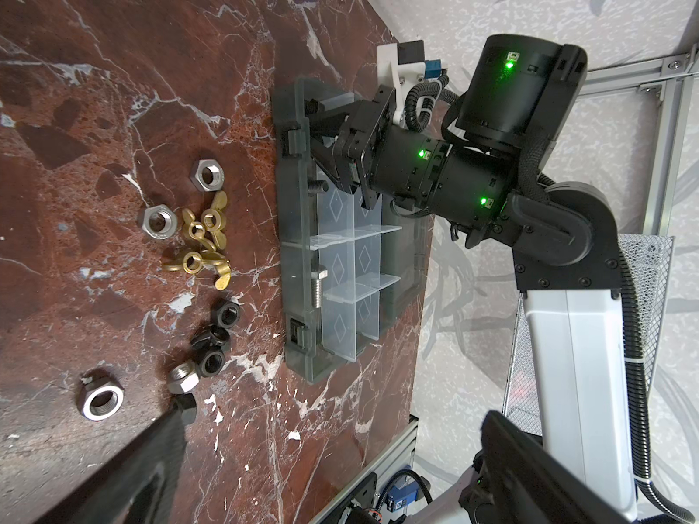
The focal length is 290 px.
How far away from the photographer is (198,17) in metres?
0.230

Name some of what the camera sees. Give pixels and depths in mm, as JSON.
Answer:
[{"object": "organizer box", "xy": [295, 253], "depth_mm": 318}, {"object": "silver screw", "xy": [316, 288], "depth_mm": 332}, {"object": "short black screw", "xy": [316, 184], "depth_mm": 306}]

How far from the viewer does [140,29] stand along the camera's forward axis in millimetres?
199

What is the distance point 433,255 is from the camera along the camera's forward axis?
29.36 inches

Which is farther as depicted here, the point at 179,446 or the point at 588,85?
the point at 588,85

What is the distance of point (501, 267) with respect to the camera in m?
0.662

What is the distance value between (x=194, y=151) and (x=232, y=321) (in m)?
0.146

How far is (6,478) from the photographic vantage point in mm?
174

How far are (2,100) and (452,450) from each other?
0.877 metres

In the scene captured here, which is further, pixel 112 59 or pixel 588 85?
pixel 588 85

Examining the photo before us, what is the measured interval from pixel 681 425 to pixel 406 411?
462 millimetres

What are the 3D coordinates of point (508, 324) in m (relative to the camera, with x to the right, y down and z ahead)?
(0.342, 0.127, 0.656)

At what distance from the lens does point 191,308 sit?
256 mm

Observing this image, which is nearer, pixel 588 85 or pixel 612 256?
pixel 612 256

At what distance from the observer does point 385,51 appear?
0.288 meters

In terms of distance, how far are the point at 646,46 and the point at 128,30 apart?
0.708 m

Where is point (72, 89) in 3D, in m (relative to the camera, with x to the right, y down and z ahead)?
(-0.174, -0.101, 0.176)

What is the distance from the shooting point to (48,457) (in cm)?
18.9
